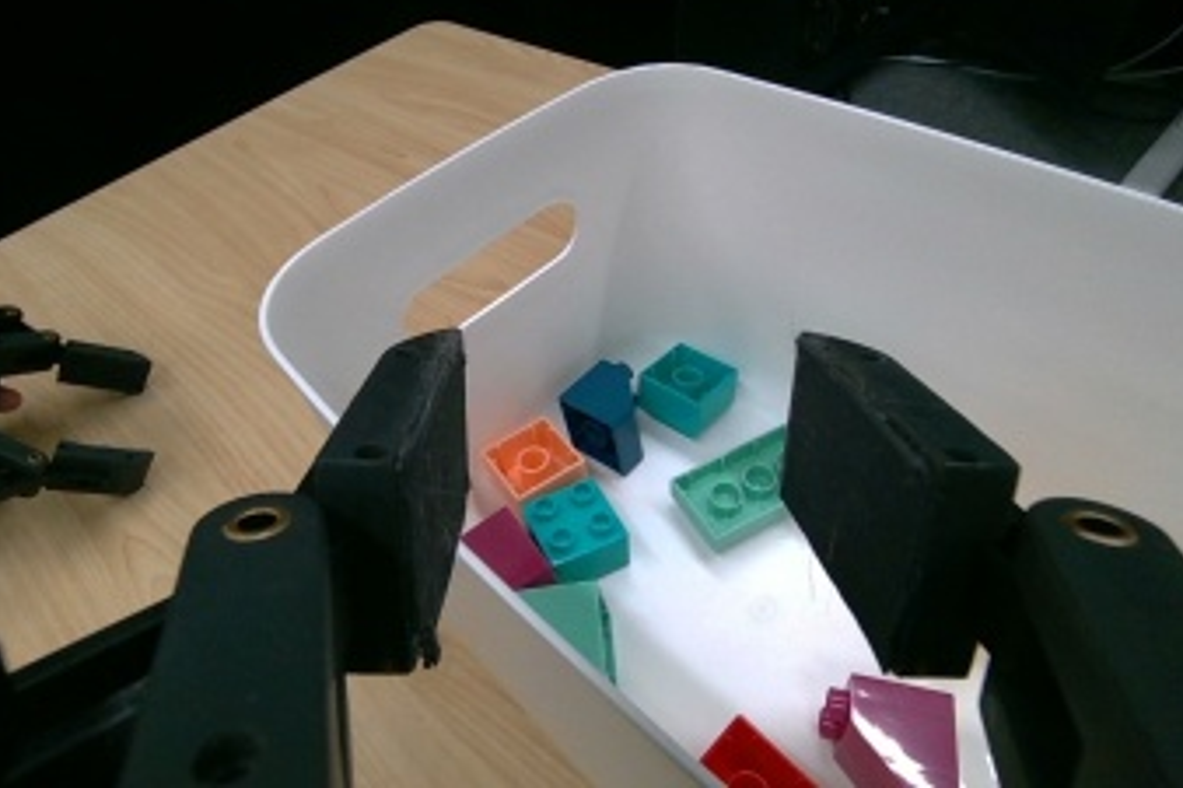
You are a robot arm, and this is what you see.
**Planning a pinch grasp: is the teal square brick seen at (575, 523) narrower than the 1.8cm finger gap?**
No.

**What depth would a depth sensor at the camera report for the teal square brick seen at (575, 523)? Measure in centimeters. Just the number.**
28.7

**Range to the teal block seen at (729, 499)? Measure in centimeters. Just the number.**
30.1

